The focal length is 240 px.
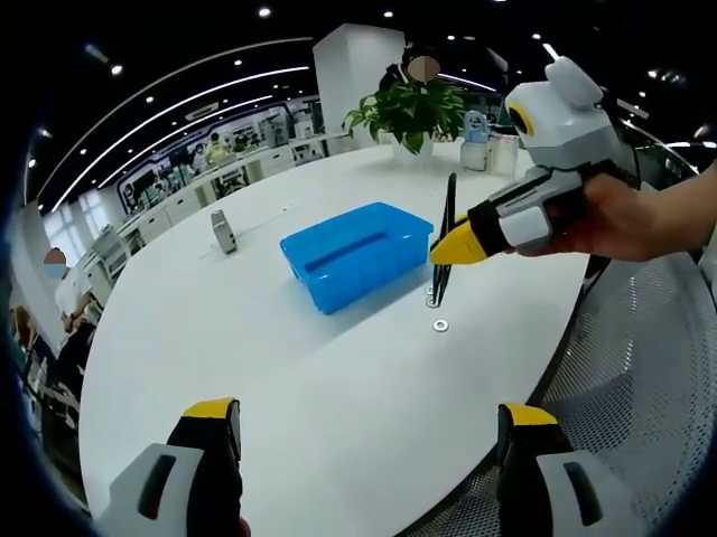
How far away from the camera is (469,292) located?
0.259 m

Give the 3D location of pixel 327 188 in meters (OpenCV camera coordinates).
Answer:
(-0.123, -0.282, 0.607)

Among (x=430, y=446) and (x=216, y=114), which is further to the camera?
(x=216, y=114)

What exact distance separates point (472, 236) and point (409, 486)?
0.184 meters

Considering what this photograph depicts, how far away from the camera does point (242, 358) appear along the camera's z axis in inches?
8.86

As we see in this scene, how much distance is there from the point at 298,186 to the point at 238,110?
5.482m

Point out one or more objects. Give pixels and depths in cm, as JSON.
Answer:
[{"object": "tweezers", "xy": [450, 201], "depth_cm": 16.5}, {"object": "container", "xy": [359, 274], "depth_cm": 24.8}]

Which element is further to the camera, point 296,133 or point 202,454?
point 296,133

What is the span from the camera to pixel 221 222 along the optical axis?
378 millimetres

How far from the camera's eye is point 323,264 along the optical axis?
1.061 ft

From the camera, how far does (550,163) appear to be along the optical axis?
11.2cm

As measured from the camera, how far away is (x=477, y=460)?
0.129 m

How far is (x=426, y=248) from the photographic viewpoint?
0.959ft

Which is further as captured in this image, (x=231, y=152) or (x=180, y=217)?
(x=231, y=152)

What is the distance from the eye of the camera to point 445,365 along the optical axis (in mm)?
197

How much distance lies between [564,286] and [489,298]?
12.6 cm

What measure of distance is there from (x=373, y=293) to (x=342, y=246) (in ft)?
0.352

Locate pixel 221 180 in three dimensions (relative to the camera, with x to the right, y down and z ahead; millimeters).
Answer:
(-3075, -2226, 3725)
